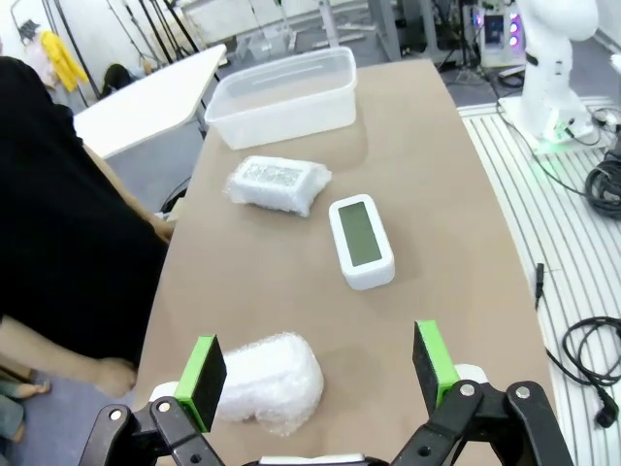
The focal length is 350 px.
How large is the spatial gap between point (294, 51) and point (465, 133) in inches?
120.37

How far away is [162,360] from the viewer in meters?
0.499

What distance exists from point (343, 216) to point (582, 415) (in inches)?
19.79

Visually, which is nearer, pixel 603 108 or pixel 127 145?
pixel 603 108

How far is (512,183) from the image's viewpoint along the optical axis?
2.222 ft

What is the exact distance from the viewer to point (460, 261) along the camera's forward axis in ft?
1.542

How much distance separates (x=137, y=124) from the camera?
1.055 metres

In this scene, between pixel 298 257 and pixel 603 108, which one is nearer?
pixel 298 257

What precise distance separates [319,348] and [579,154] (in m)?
0.758

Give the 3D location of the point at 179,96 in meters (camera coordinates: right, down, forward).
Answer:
(-0.458, -0.485, 1.079)

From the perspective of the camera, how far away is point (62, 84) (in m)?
2.811

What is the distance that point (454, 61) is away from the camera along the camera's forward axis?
221.7 cm

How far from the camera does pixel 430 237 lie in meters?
0.507

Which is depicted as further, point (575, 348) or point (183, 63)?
point (183, 63)

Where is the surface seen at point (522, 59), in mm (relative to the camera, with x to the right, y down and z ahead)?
(1656, -1415, 2188)

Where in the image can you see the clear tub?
(280,106)

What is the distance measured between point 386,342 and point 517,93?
2.354 m

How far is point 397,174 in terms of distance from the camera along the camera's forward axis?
60.0 centimetres
